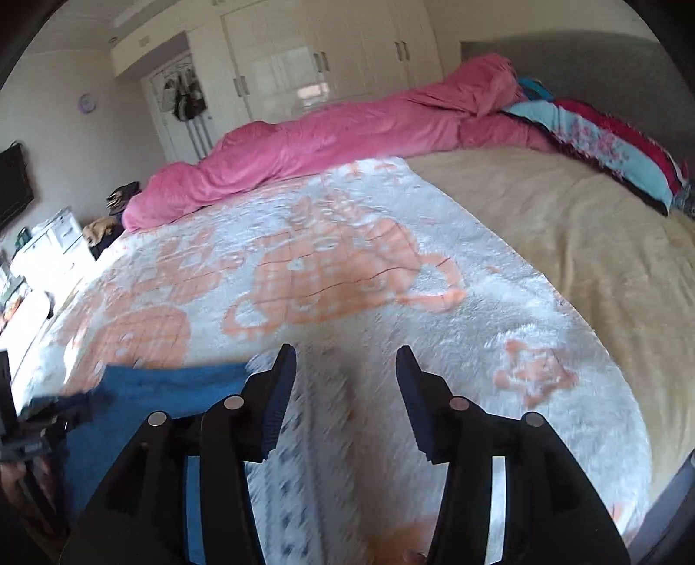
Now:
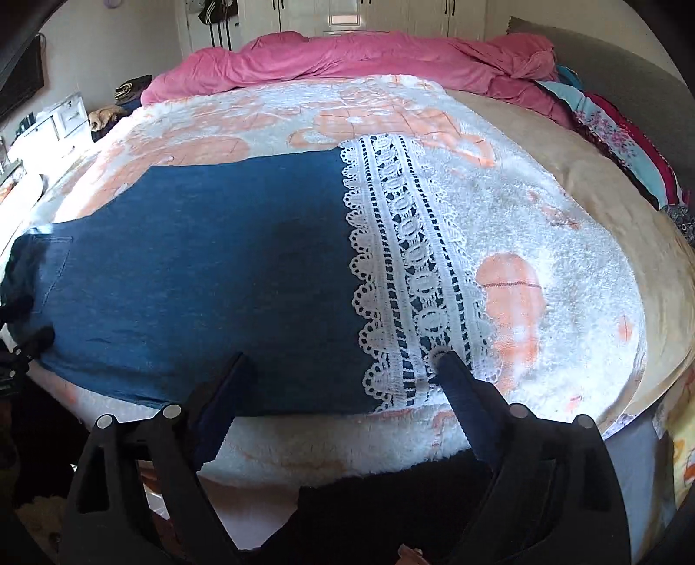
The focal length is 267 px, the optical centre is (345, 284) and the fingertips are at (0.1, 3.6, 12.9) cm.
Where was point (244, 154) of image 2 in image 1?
[185, 347]
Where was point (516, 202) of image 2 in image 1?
[480, 391]
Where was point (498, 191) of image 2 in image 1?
[457, 376]
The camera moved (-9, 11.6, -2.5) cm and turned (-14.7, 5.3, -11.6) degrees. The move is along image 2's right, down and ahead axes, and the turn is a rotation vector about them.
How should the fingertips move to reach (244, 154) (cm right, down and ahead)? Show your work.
Match in image 1: (185, 347)
Lens distortion: too large to triangulate
Depth by eye ≈ 26.9 cm
Right of the camera ≈ -11.8 cm
Down from the camera ≈ -15.2 cm
From the fingertips = (right, down, depth) − fingertips = (-11.8, -15.2, 26.9) − (0.1, 3.6, 12.9) = (-11.9, -18.8, 14.0) cm
Would the fingertips close on that exact spot? no
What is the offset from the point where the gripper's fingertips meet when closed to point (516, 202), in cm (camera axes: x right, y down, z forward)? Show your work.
Match in image 1: (480, 391)
Lens distortion: too large to triangulate
Depth by eye ≈ 19.3 cm
Right of the camera ≈ 15.1 cm
Down from the camera ≈ -7.3 cm
From the fingertips = (right, down, depth) − fingertips = (15.1, -7.3, 19.3) − (0.1, 3.6, 12.9) = (15.0, -10.9, 6.4) cm
Would the fingertips close on that exact spot? no
